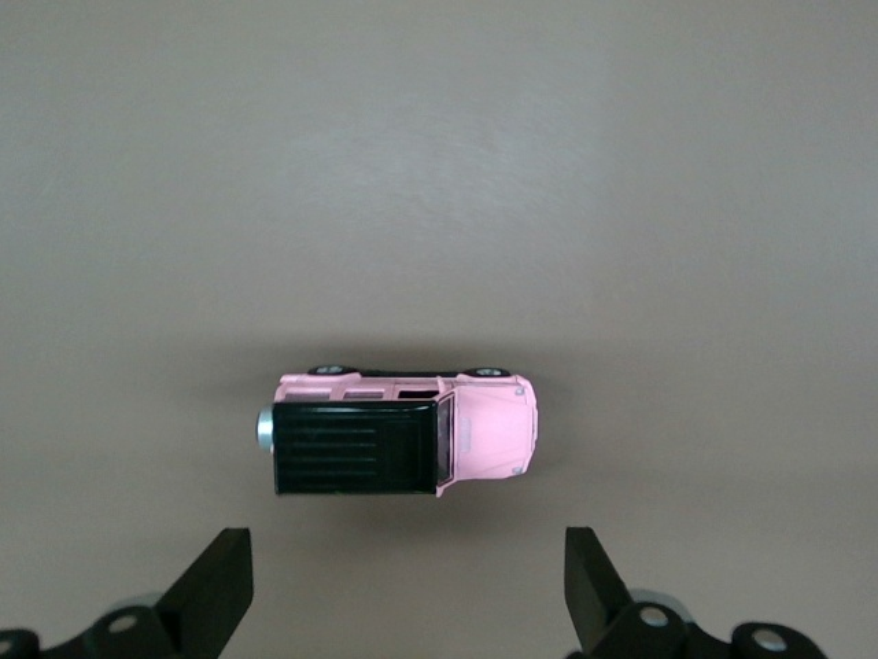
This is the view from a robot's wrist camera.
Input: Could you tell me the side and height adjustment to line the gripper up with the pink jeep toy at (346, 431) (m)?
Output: left 0.030 m, up 0.017 m
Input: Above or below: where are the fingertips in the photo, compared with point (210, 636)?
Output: above
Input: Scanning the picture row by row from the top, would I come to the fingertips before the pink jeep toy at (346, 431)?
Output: no
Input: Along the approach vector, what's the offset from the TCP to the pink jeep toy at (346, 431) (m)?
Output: approximately 0.061 m
